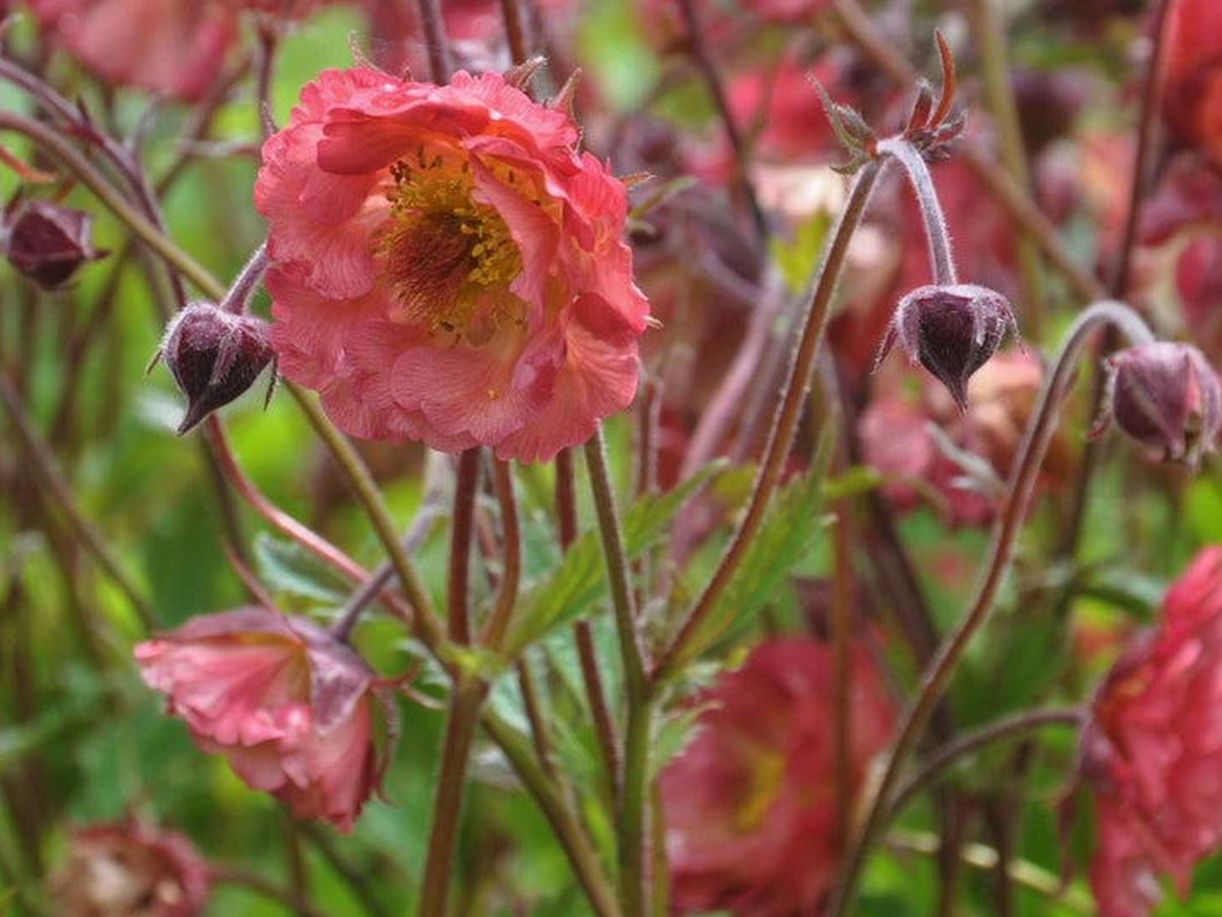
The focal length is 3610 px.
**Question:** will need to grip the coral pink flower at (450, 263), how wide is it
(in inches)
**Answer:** Somewhere near 1.4 in.

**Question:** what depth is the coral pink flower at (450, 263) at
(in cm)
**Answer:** 30.1 cm.

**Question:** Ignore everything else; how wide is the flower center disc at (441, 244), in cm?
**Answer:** Around 1.5 cm, I'd say.

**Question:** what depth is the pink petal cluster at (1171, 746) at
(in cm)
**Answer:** It's about 33.2 cm away.

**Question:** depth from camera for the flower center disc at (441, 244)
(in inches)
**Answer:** Approximately 11.9 in.

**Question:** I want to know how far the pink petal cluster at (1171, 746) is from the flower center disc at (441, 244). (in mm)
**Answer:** That's roughly 84 mm.

